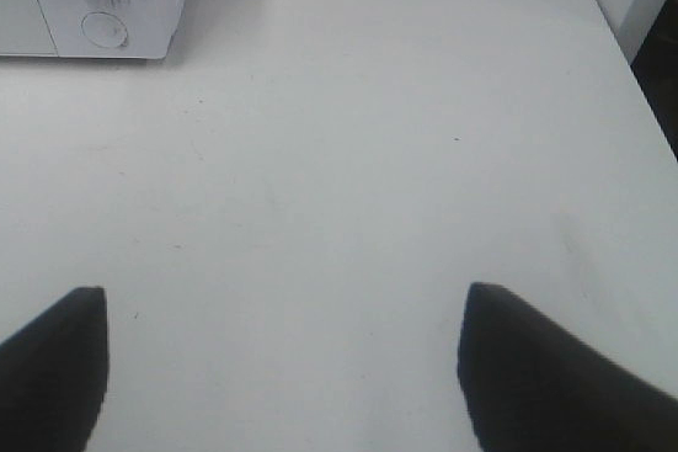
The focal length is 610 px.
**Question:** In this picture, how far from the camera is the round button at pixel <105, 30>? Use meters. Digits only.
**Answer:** 0.501

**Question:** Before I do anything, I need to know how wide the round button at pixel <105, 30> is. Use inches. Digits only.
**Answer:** 1.4

